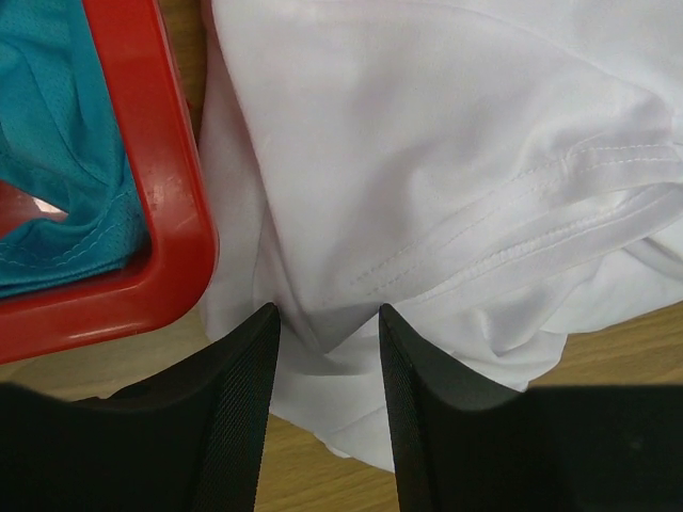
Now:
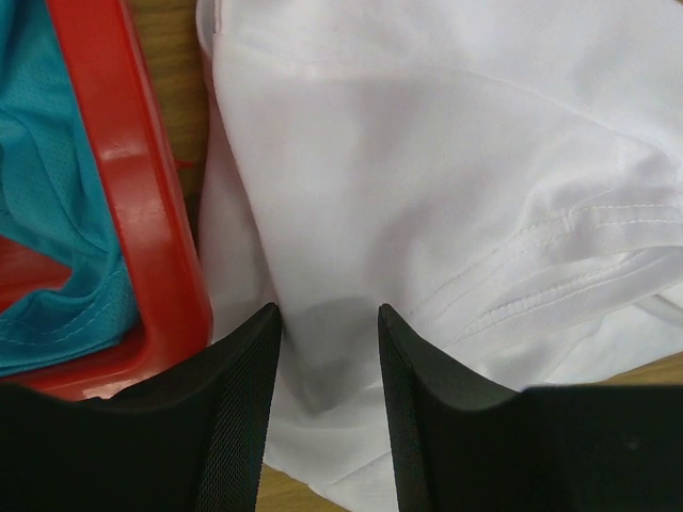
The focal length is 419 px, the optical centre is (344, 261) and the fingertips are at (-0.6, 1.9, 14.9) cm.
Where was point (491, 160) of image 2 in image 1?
[490, 101]
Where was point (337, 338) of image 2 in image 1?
[340, 282]
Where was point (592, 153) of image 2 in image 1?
[589, 95]
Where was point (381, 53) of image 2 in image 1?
out of view
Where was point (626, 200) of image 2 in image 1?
[623, 141]
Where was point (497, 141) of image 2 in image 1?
[496, 82]
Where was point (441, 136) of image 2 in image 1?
[437, 76]
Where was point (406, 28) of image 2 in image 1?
out of view
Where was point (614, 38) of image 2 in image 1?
out of view
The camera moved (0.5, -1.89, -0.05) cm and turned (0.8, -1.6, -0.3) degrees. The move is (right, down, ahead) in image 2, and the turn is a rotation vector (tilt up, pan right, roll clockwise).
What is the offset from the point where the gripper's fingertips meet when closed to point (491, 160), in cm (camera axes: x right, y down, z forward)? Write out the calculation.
Match in image 1: (490, 101)
Lens distortion: small
Corrected for the turn = (490, 101) rotated by (-0.8, 1.6, 0.3) degrees = (503, 107)
Parallax in y = 107 - 160 = -53 px
Pixels from centre = 107 - 261 = -154 px
Depth = (focal length * move down - pixels from centre * move ahead) / parallax = (419 * (-1.89) - (-154) * (-0.05)) / (-53) = (-791.91 - 7.7) / (-53) = -799.61 / (-53) = 15.1 cm
Right of the camera = (x - centre x) * depth / focal length = (491 - 344) * 15.1 / 419 = 5.3 cm
Down from the camera = (y - centre y) * depth / focal length = (160 - 261) * 15.1 / 419 = -3.6 cm
From the fingertips = (right, down, depth) - fingertips = (5.3, -3.6, 15.1) - (-0.6, 1.9, 14.9) = (5.9, -5.5, 0.2) cm
Is that point where the fingertips would close? no
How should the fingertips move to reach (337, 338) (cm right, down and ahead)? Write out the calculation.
Match in image 1: (340, 282)
Lens distortion: small
Corrected for the turn = (340, 282) rotated by (-0.8, 1.6, 0.3) degrees = (352, 288)
Parallax in y = 288 - 338 = -50 px
Pixels from centre = 288 - 261 = 27 px
Depth = (focal length * move down - pixels from centre * move ahead) / parallax = (419 * (-1.89) - 27 * (-0.05)) / (-50) = (-791.91 - (-1.35)) / (-50) = -790.56 / (-50) = 15.8 cm
Right of the camera = (x - centre x) * depth / focal length = (337 - 344) * 15.8 / 419 = -0.3 cm
Down from the camera = (y - centre y) * depth / focal length = (338 - 261) * 15.8 / 419 = 2.9 cm
From the fingertips = (right, down, depth) - fingertips = (-0.3, 2.9, 15.8) - (-0.6, 1.9, 14.9) = (0.3, 1.0, 0.9) cm
Is that point where the fingertips would close? maybe
